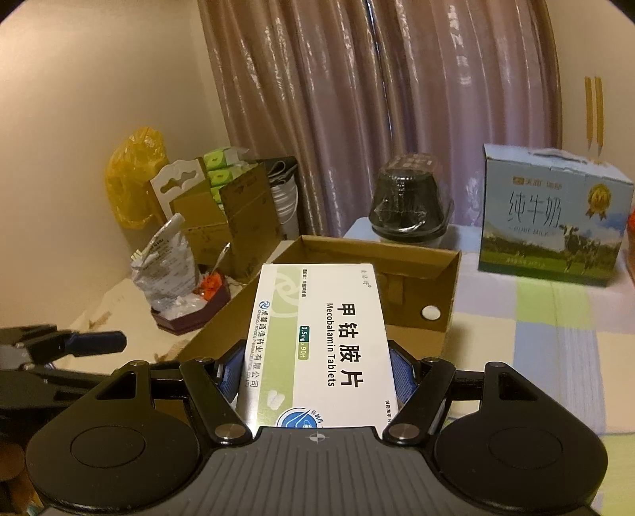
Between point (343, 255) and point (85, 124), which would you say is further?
point (85, 124)

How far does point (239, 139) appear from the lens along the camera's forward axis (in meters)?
1.671

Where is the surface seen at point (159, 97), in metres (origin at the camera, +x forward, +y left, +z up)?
(1.280, 0.884, 1.002)

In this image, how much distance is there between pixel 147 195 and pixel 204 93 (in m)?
0.904

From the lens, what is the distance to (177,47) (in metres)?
1.259

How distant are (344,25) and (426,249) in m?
1.339

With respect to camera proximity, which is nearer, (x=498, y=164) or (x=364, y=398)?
(x=364, y=398)

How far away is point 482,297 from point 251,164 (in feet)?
3.781

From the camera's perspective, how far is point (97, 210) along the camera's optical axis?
3.729ft

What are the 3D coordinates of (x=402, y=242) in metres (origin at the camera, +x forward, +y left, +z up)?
(0.440, -0.132, 0.049)

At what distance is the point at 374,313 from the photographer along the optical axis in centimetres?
14.0

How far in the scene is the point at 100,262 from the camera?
1204 mm

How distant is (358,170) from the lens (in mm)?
1492

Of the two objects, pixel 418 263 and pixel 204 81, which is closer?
pixel 418 263

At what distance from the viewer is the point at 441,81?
1049 mm

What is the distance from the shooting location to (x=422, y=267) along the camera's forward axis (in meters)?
0.328

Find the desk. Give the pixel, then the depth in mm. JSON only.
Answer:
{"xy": [556, 337], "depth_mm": 309}

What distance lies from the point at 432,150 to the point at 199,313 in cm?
122.1
